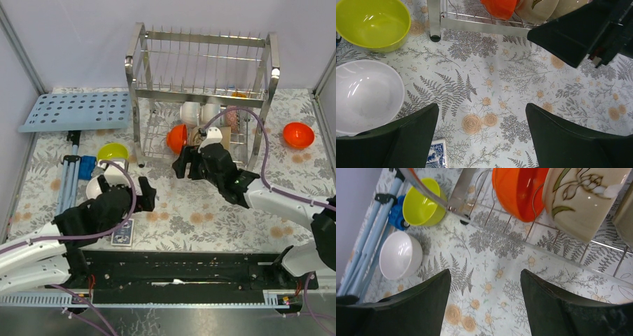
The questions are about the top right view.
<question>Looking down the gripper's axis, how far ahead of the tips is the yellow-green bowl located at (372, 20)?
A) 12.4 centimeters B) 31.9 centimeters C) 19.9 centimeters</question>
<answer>C) 19.9 centimeters</answer>
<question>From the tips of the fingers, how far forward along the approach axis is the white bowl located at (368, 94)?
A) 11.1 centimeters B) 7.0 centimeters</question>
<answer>B) 7.0 centimeters</answer>
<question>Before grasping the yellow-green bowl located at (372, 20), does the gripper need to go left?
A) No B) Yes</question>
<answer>B) Yes</answer>
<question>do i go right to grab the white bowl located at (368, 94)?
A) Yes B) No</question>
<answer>B) No</answer>
